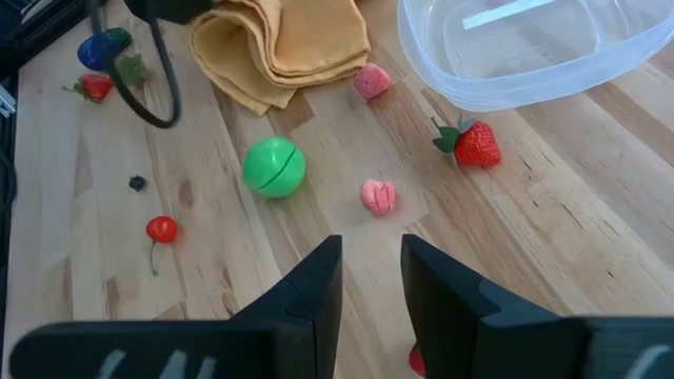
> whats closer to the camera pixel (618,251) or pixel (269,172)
pixel (618,251)
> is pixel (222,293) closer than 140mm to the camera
no
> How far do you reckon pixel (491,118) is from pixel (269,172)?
175mm
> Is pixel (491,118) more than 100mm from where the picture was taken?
yes
